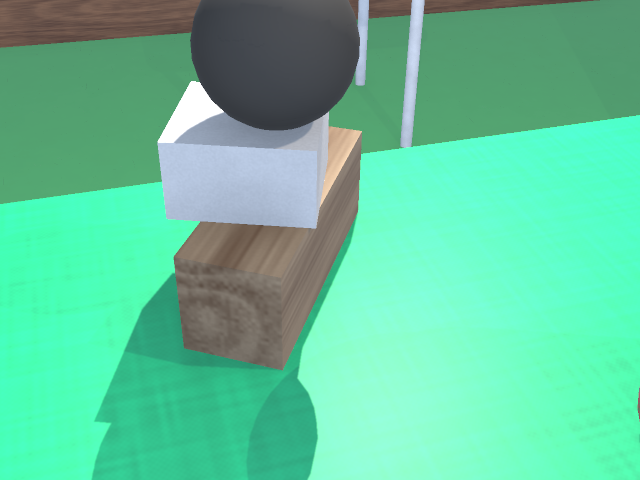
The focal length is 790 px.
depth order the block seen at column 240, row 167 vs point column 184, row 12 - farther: Point column 184, row 12.
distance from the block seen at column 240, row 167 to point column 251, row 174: 0.3 centimetres.
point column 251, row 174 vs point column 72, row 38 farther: Point column 72, row 38.
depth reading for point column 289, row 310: 20.9 centimetres.
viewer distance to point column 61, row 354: 21.7 centimetres.
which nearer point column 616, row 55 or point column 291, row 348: Point column 291, row 348.
